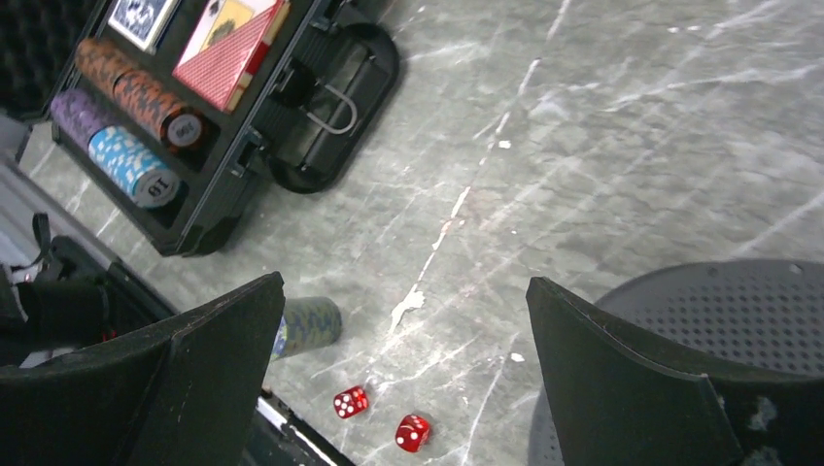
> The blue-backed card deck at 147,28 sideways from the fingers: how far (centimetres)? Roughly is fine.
22 left
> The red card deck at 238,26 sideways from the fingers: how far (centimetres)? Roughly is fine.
13 left
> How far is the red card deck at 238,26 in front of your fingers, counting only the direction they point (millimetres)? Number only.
225
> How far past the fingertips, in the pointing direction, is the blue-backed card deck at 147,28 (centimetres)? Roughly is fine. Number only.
26
